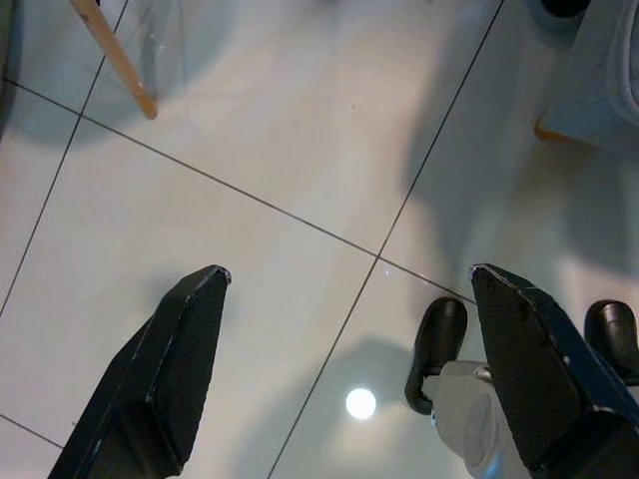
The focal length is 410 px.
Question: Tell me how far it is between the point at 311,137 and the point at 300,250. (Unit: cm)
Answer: About 19.9cm, straight-line.

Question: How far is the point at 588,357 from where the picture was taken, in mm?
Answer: Somewhere near 72mm.

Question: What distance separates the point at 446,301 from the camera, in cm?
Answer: Depth: 67.2cm.

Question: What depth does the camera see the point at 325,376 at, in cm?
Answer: It's about 71.1cm away.

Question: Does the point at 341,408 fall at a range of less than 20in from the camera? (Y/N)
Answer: N.

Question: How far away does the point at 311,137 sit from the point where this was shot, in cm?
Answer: About 70.6cm from the camera.

